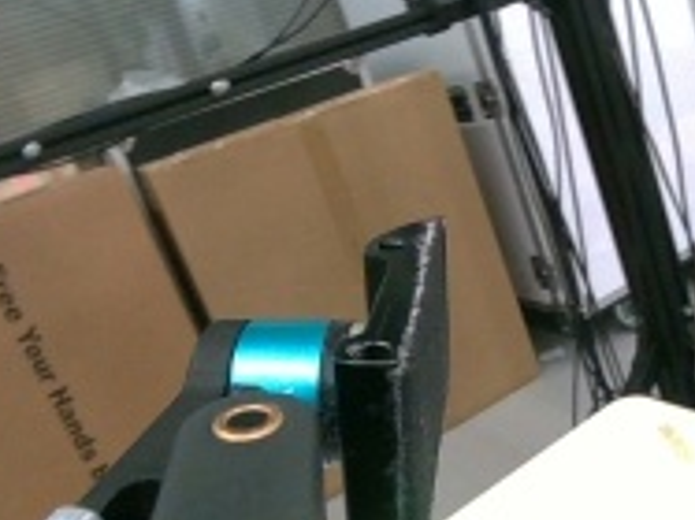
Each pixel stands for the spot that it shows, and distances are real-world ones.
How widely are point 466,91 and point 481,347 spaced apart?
0.70 m

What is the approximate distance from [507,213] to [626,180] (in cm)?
88.1

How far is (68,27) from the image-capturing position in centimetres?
257.3

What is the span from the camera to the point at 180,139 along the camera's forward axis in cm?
200.6

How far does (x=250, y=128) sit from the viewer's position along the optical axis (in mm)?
1953

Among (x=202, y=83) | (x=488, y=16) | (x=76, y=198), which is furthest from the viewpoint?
(x=76, y=198)

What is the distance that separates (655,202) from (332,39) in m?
0.61

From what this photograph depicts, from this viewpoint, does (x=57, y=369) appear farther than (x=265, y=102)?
No

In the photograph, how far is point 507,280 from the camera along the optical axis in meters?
2.15

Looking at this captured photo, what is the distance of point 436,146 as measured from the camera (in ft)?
6.69

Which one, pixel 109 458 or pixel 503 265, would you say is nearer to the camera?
pixel 109 458

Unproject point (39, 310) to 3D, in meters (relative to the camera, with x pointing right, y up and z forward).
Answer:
(-0.608, -0.101, 1.768)

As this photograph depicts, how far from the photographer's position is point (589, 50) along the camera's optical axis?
129.0 cm

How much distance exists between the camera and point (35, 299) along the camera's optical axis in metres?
1.76

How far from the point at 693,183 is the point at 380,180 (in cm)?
105.4

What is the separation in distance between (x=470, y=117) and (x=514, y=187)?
232 millimetres

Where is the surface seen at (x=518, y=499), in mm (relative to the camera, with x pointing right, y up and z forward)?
(127, -177, 585)

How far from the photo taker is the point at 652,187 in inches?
52.36

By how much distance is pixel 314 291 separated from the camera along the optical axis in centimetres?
194.9

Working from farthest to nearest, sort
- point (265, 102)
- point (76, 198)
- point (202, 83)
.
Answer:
point (265, 102), point (76, 198), point (202, 83)

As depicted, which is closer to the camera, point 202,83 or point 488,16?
point 202,83

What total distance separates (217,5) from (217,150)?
40.40 inches

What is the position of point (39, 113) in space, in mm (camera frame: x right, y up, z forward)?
(-887, 434, 2571)
